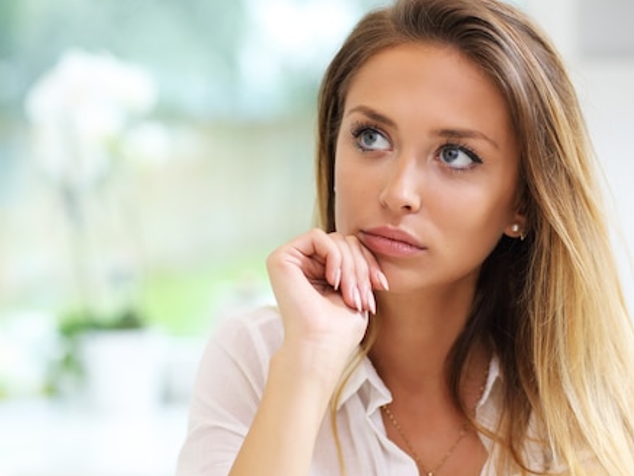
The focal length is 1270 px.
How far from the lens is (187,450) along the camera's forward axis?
1.66 metres

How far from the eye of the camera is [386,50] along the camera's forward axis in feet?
5.47

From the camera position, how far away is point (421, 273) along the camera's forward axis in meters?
1.61

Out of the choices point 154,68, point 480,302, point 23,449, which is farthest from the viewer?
point 154,68

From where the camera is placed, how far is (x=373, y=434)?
1.71 meters

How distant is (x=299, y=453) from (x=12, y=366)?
5.25ft

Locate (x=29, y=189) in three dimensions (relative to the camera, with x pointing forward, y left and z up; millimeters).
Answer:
(3200, 724, 122)

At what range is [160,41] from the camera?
3.12m

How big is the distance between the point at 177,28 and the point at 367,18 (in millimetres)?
1444

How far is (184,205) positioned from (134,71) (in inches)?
13.8

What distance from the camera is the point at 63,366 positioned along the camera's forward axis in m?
2.92

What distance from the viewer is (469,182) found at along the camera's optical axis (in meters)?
1.59

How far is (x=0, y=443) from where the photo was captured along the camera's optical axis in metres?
2.49

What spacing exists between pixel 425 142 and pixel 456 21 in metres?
0.17

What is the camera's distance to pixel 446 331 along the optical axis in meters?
1.81

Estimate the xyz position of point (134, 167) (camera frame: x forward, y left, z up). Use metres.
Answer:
(3.13, 0.45, 0.17)

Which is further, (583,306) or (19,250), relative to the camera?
(19,250)

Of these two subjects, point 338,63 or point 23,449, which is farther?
point 23,449

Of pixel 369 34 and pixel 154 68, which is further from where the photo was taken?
pixel 154 68

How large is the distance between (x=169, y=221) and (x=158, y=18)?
1.64 feet

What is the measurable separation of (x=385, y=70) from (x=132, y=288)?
160cm

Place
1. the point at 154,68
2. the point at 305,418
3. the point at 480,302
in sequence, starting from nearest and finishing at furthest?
the point at 305,418
the point at 480,302
the point at 154,68

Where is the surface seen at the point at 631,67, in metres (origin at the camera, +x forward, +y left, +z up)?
(2.45, -0.61, 0.33)
